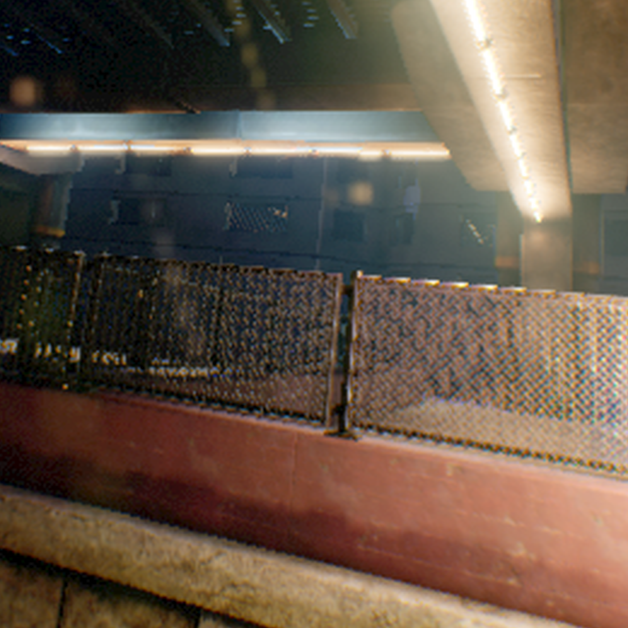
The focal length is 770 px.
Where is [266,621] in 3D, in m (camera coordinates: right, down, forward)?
(-0.38, 2.08, 6.01)

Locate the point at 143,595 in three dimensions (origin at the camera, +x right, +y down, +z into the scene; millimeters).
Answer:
(-1368, 2108, 6489)

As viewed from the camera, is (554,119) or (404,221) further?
(404,221)

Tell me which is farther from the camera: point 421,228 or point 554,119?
point 421,228

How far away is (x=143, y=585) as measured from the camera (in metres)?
6.32

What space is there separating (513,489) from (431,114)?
1299 cm

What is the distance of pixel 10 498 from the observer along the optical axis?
6.73 m

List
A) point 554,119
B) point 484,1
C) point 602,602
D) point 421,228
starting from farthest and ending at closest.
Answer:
point 421,228 → point 554,119 → point 484,1 → point 602,602

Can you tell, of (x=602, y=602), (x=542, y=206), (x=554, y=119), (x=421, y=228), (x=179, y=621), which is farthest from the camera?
(x=421, y=228)

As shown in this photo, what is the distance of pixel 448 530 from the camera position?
603cm

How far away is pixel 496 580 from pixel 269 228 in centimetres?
3652

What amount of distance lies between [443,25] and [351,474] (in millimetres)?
7152

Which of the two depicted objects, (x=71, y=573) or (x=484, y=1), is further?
(x=484, y=1)

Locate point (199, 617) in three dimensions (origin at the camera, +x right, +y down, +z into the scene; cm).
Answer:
(-91, 219, 635)

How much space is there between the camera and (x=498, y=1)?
9871 millimetres

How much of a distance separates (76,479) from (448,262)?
33.1m

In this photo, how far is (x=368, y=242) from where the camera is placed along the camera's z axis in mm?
42130

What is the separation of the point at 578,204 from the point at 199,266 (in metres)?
22.2

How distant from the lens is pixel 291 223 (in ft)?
135

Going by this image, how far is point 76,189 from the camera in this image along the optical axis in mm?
45455

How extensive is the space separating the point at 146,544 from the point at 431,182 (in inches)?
1361

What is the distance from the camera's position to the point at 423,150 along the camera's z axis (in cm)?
2442

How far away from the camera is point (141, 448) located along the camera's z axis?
6.80m
